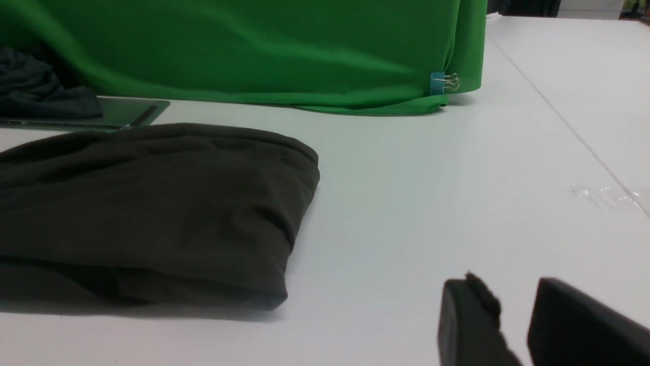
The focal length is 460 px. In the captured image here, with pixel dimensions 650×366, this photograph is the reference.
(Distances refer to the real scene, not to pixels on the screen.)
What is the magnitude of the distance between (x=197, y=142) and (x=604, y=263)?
0.360m

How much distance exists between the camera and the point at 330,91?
65.3 centimetres

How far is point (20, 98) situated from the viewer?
560 mm

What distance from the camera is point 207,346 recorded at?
28.6 cm

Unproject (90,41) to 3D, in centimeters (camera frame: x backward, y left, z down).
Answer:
(-60.7, 30.6, -19.4)

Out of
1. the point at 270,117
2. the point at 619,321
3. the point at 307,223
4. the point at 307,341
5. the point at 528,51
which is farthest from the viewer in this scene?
the point at 528,51

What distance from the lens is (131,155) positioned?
400mm

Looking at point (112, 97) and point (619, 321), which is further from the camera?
point (112, 97)

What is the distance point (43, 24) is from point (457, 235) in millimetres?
559

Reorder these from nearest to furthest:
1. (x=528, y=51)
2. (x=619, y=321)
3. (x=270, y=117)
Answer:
(x=619, y=321), (x=270, y=117), (x=528, y=51)

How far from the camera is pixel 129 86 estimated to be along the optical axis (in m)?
0.635

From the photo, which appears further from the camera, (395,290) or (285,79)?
(285,79)

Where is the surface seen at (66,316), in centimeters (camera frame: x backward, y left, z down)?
(-30.3, 16.9, 8.4)

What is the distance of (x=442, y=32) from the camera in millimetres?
622

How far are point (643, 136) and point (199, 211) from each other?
53.4 centimetres

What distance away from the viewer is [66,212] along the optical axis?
32.9cm

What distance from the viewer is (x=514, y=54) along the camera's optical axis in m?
0.831

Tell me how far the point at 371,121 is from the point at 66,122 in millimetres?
374

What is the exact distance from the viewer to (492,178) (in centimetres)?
47.4

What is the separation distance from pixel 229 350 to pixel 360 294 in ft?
0.321

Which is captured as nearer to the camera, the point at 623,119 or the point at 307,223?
the point at 307,223

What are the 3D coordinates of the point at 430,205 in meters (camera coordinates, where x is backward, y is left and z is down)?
(-0.429, -0.099, 0.015)

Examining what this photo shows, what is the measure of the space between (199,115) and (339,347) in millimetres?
404
